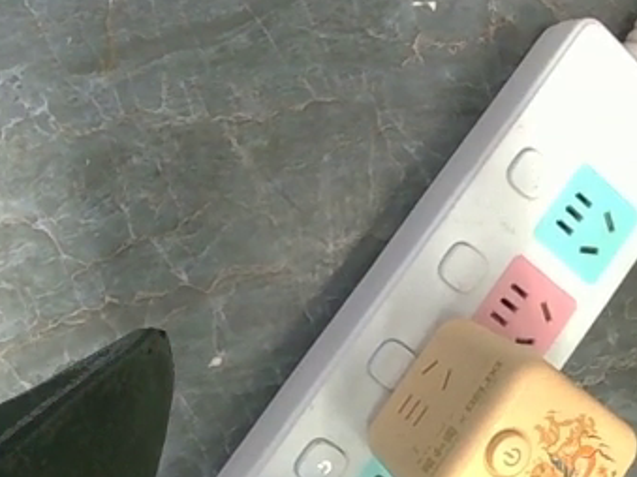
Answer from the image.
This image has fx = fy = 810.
Compute the depth of the orange cube plug at (504, 444) in camera coordinates. Roughly 22.6 cm
Compute the depth of the point at (23, 81) in camera coordinates. Roughly 27.1 cm
Compute the depth of the white power strip at (487, 196) in camera coordinates. Roughly 28.1 cm
Compute the depth of the point at (106, 46) in camera coordinates. Roughly 27.5 cm
Compute the depth of the point at (81, 192) in camera coordinates. Roughly 27.9 cm
Compute the depth of the point at (403, 154) in camera coordinates. Roughly 30.4 cm
